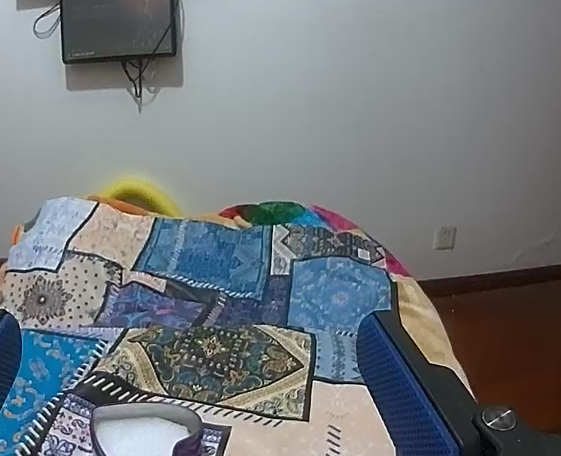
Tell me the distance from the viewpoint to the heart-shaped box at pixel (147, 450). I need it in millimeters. Approximately 366 millimeters
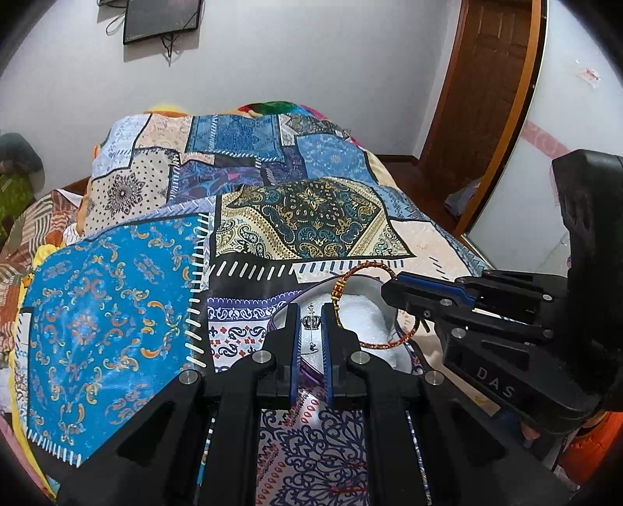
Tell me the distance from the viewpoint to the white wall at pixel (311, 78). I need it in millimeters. Approximately 1191 millimeters
